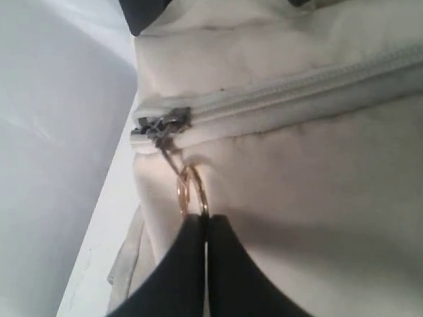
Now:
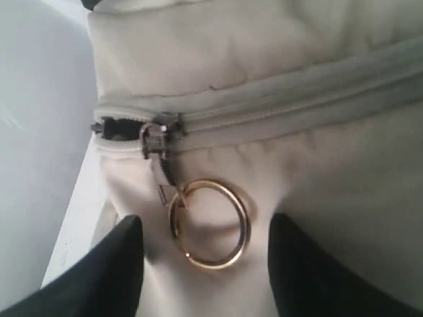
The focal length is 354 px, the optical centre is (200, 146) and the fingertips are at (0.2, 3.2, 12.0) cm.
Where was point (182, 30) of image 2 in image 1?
[205, 46]
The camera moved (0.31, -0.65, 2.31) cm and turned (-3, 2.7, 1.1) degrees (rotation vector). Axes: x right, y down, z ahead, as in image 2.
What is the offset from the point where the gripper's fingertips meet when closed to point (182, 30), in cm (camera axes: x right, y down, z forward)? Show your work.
In image 1: (205, 46)
Lens distortion: small
Corrected for the turn = (205, 46) rotated by (3, -2.7, -1.1) degrees = (186, 26)
Disparity in x = 186 - 182 = 4 px, too small to triangulate
Estimated depth ≈ 11.8 cm
Right of the camera = (x - centre x) * depth / focal length = (182 - 200) * 11.8 / 354 = -0.6 cm
Down from the camera = (y - centre y) * depth / focal length = (30 - 146) * 11.8 / 354 = -3.9 cm
Offset = (right, down, depth) - fingertips = (-0.6, -3.9, 11.8) - (0.2, 3.2, 12.0) = (-0.8, -7.1, -0.2) cm
If I closed now, would that point be between the fingertips? no
